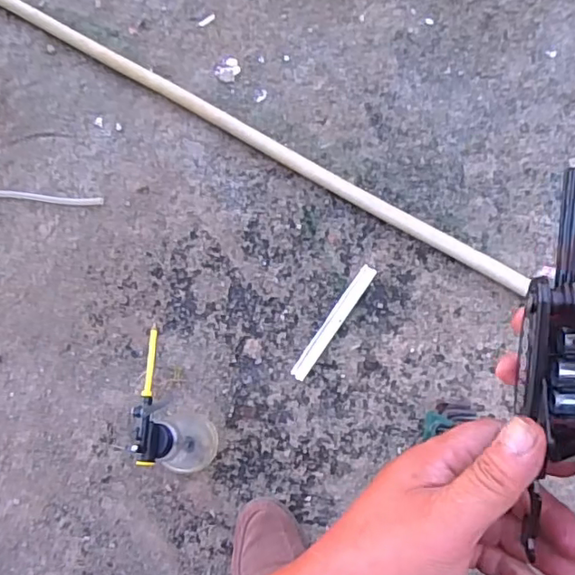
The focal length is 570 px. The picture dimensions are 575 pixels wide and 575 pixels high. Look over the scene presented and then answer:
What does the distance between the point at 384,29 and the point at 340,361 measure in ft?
1.450

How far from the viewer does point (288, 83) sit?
838 millimetres

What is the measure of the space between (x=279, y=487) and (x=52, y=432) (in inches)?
14.14

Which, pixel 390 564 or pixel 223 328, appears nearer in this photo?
pixel 390 564

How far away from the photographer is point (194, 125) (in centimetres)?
85.4

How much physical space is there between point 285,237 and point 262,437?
27.5 cm

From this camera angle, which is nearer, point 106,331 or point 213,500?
point 213,500

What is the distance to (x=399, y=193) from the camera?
2.560 feet

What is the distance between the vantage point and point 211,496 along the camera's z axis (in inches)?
29.76

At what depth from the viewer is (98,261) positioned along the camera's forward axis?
86.1 centimetres

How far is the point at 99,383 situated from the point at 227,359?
20.2 cm

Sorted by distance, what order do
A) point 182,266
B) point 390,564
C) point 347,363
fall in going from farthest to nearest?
point 182,266
point 347,363
point 390,564

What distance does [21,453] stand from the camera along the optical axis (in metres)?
0.840

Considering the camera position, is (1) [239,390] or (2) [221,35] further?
(2) [221,35]

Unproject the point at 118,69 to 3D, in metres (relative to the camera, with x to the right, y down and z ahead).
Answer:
(-0.240, -0.297, 0.875)

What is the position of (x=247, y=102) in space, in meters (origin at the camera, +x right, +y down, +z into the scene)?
(-0.055, -0.244, 0.842)

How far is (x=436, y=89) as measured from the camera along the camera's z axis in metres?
0.796

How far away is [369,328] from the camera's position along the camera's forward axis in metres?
0.754

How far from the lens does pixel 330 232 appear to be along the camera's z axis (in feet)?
2.594

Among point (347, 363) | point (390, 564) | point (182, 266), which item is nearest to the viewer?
point (390, 564)

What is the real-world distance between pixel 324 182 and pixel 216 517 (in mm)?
477

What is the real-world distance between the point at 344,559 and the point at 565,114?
0.683m

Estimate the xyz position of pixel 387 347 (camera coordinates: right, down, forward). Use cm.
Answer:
(12.9, 8.3, 74.4)
